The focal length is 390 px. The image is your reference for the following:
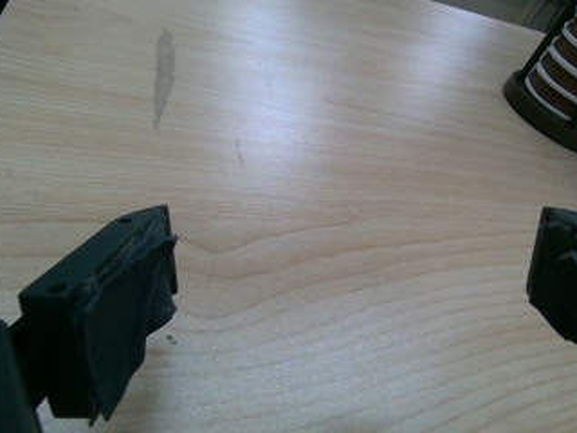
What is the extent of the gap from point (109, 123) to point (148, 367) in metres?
0.11

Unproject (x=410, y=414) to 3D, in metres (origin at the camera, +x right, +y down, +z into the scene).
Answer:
(0.038, 0.061, 0.118)

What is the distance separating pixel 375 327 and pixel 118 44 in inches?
7.57

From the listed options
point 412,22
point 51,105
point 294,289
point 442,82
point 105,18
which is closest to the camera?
point 294,289

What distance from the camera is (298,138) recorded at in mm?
198

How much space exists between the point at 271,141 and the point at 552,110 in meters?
0.23

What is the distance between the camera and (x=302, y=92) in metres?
0.23

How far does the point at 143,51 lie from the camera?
213 millimetres

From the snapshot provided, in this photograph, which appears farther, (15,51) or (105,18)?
(105,18)

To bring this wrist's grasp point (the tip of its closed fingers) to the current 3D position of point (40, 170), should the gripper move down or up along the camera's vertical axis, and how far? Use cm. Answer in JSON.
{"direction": "up", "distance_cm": 2.4}

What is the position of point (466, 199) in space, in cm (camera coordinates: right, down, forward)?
(9.5, -0.9, 20.2)

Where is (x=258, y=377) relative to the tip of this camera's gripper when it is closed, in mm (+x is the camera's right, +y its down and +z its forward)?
(-25, 40, 2)

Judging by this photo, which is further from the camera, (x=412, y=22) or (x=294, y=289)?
(x=412, y=22)

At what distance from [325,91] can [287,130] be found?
0.06m

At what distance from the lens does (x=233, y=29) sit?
25.7 centimetres

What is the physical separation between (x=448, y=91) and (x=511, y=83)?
0.232 feet

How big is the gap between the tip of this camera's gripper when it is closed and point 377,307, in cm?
4.2

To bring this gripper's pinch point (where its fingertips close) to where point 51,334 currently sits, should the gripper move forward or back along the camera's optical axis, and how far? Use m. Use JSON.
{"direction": "back", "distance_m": 0.052}

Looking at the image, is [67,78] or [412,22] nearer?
[67,78]

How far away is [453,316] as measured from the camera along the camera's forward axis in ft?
0.48

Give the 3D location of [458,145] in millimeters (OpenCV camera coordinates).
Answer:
(107, -45, 239)

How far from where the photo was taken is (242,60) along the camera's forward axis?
0.23m

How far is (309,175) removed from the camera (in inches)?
7.12

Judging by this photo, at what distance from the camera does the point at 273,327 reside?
0.13 m

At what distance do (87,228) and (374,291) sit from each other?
0.338ft

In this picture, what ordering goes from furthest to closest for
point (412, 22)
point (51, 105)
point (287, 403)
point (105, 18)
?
point (412, 22) → point (105, 18) → point (51, 105) → point (287, 403)

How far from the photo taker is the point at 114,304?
0.07m
